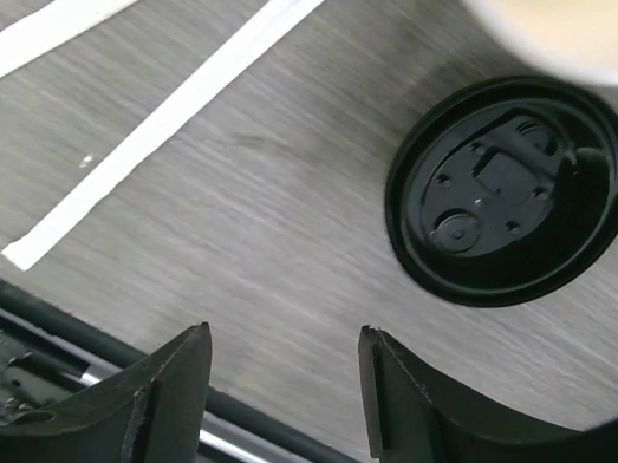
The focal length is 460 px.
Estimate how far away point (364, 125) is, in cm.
19.1
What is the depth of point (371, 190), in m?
0.206
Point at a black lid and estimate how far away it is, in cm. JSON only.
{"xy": [509, 194], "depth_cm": 18.7}
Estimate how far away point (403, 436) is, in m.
0.101
